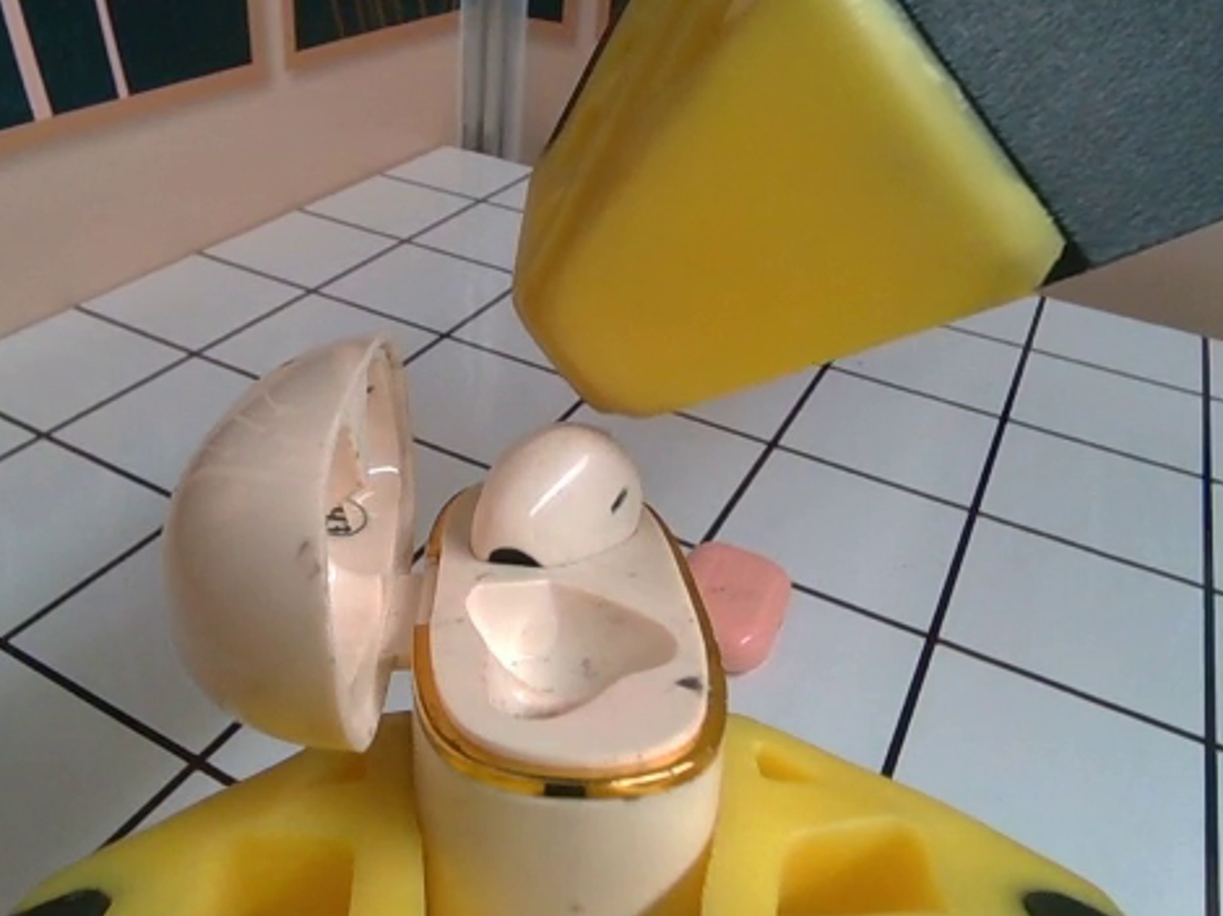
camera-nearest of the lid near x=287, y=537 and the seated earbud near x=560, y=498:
The lid.
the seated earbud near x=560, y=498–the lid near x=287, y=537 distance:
3.1 centimeters.
